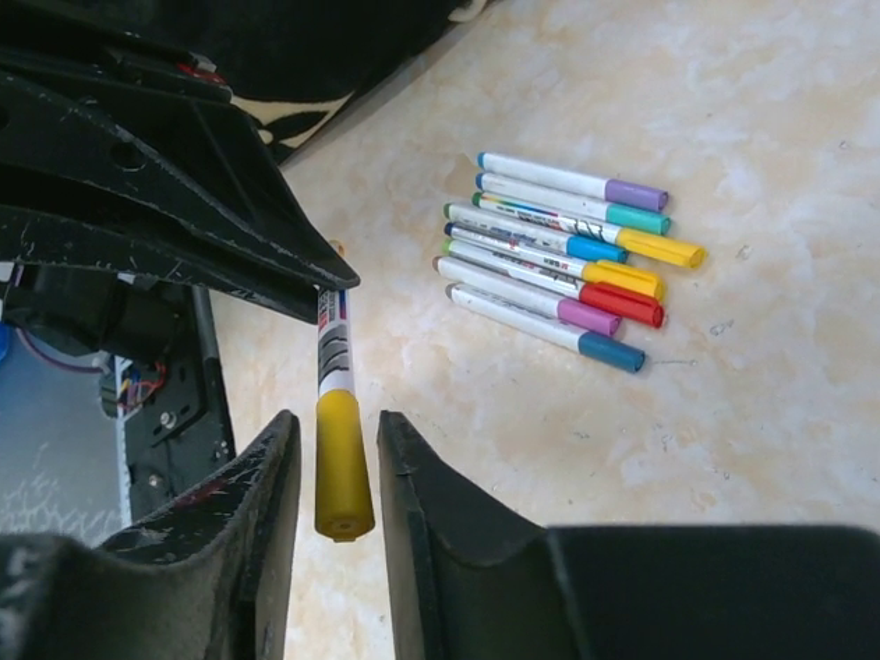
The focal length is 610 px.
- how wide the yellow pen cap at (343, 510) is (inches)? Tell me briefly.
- Roughly 0.4 inches.
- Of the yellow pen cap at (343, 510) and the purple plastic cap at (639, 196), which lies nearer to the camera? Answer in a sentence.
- The yellow pen cap is the nearer one.
